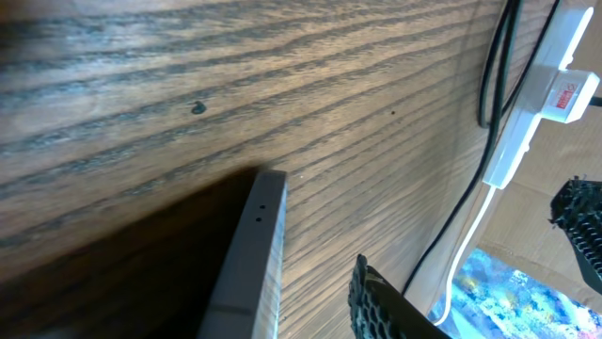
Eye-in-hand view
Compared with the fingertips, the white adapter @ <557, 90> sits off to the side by 10.2 in to the right.
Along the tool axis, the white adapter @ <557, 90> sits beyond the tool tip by 9.4 in.
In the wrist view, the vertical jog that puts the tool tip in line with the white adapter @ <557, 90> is 0.4 in up.
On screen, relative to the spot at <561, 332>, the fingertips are higher.
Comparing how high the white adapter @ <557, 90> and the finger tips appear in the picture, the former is higher.
